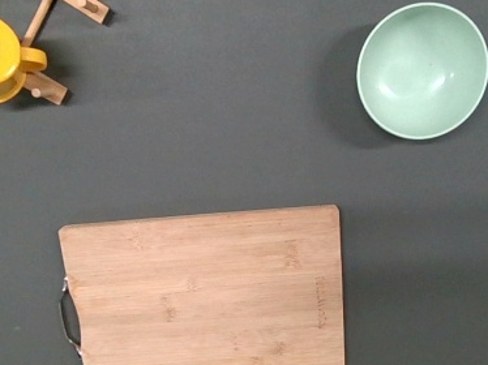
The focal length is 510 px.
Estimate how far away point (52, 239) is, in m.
0.606
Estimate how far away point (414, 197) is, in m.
0.593
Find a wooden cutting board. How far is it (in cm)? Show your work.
Location: (213, 304)
Edge pixels: (78, 315), (342, 296)
Size in pixels = √((342 − 78)² + (315 − 296)²) = 265 px
True size ≈ 32.3 cm
Distance = focal length × true size / size in pixels = 510 × 32.3 / 265 = 62.2 cm
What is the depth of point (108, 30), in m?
0.549
